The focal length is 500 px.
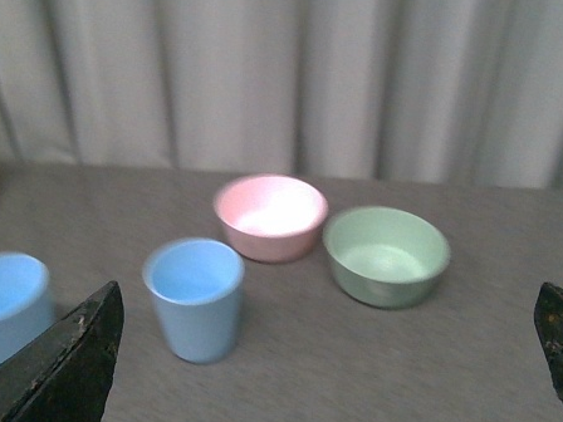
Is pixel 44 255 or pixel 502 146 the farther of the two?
pixel 502 146

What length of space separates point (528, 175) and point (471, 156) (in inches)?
3.16

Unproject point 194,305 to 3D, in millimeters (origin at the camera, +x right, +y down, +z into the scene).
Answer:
(-63, 68, 366)

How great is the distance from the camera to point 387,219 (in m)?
0.53

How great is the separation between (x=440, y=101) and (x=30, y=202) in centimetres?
52.6

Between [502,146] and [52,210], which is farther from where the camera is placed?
[502,146]

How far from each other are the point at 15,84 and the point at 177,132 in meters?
0.21

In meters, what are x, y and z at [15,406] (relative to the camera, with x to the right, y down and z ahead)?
(-0.036, 0.026, 0.068)

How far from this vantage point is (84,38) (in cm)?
59.0

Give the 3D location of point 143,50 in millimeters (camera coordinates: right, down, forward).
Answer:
(-174, -203, 620)

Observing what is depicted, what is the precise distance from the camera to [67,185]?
23.58 inches

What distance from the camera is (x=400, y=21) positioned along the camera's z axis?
0.62 metres

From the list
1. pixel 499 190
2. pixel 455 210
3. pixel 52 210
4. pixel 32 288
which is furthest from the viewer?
pixel 499 190

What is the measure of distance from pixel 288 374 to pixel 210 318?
0.08 m

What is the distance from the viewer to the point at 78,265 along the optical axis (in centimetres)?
49.4

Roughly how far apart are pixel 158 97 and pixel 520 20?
0.47 meters

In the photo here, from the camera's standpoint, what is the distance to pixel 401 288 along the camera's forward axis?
446mm

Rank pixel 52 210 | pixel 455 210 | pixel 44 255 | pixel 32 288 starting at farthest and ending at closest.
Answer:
pixel 455 210, pixel 52 210, pixel 44 255, pixel 32 288

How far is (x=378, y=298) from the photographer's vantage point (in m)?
0.46

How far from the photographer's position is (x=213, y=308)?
0.37 m

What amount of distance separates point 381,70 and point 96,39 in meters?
0.36

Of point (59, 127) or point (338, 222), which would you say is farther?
point (59, 127)

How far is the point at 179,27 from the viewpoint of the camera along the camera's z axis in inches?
23.47
